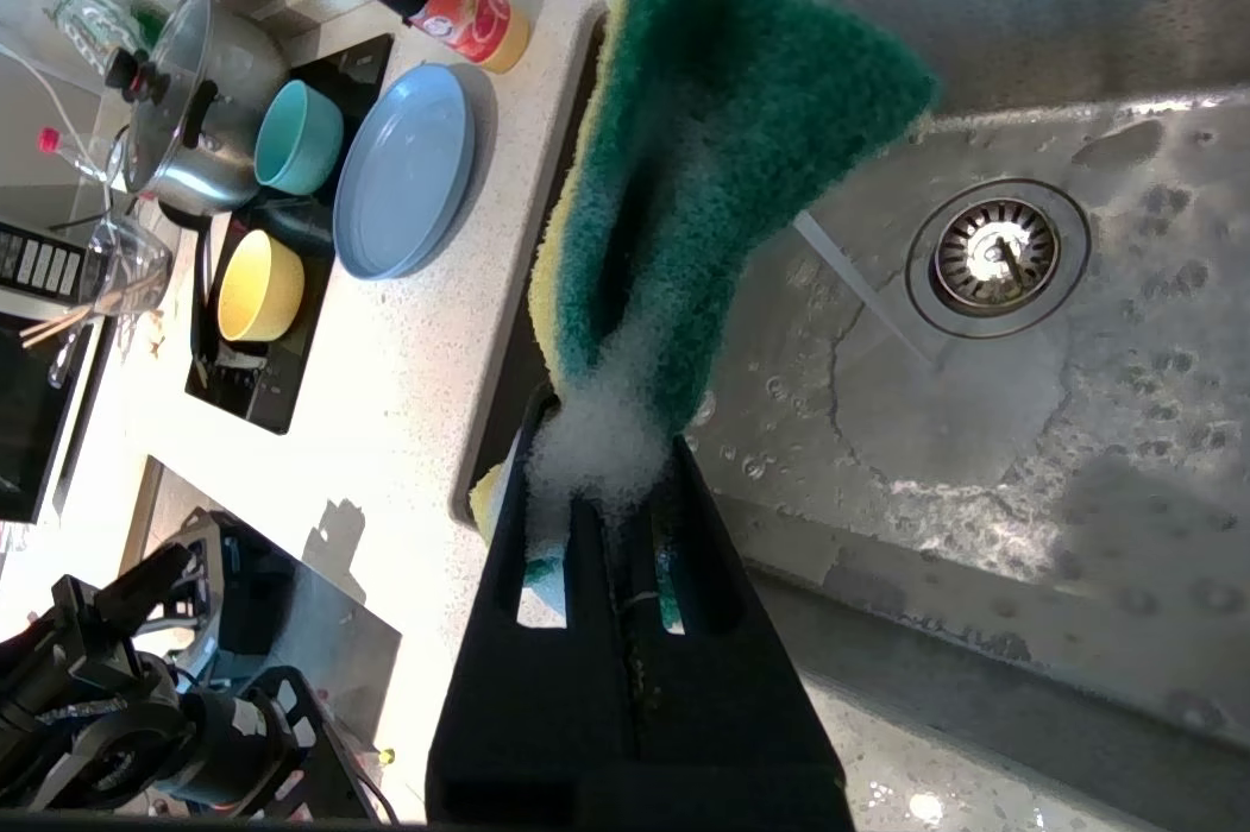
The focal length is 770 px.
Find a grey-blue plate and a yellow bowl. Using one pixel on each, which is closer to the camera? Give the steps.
Grey-blue plate: pixel (406, 174), depth ~ 72.6 cm
Yellow bowl: pixel (263, 275), depth ~ 82.6 cm
Comparison: 72.6 < 82.6
Closer to the camera: grey-blue plate
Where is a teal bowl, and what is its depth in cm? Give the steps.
Pixel: (300, 138)
Edge pixels: (282, 190), (317, 91)
Apparent span = sqrt((317 - 282)**2 + (190 - 91)**2) = 105 px
Real span ~ 10.8 cm
Distance = focal length * real span / apparent span = 770 * 10.8 / 105 = 79.2 cm
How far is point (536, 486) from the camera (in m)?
0.11
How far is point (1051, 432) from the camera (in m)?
0.49
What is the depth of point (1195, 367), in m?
0.45
